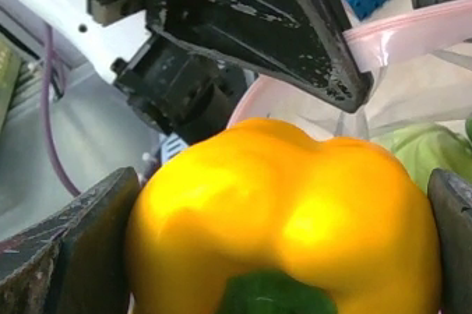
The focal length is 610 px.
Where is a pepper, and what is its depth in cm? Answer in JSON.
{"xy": [284, 270], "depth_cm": 12.1}
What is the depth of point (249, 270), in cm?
12.1
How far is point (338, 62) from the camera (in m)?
0.21
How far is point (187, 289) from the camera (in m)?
0.12
